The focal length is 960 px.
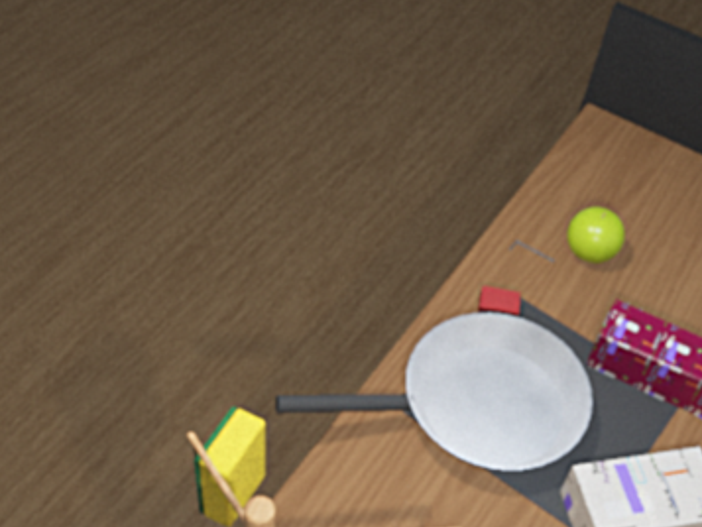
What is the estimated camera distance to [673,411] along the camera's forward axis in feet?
4.125

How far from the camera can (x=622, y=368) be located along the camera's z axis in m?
1.268

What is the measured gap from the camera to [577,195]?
4.999 feet

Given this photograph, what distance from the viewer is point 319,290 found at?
2580 millimetres

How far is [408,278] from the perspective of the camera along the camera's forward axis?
2.629 metres

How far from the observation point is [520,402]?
1.247 m

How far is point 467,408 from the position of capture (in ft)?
4.054

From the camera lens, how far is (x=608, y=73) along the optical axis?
5.320 ft
